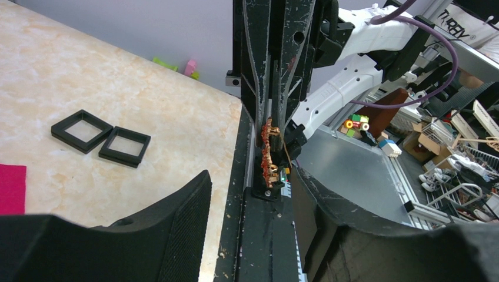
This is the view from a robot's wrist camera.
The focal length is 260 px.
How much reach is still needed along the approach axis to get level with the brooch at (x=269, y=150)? 2.0cm
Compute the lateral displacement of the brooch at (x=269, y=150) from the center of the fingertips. Right 1.0cm
